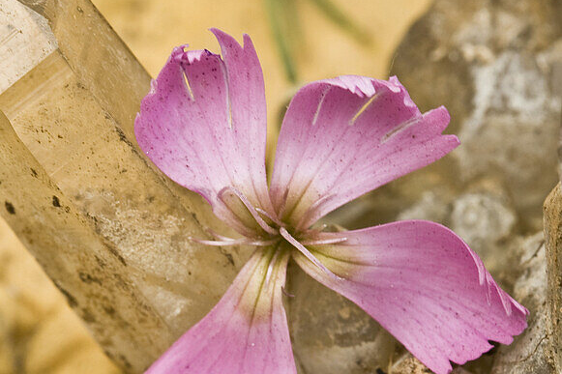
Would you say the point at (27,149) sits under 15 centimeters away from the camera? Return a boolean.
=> true
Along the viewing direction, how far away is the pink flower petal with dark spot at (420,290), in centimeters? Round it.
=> around 9 centimeters
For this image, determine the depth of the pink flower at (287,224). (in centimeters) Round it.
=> around 9 centimeters
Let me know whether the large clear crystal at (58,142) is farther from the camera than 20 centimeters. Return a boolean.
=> false
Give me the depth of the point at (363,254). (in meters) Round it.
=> around 0.09 meters
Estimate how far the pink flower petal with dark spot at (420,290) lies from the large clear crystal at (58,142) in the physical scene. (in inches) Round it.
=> around 1 inch
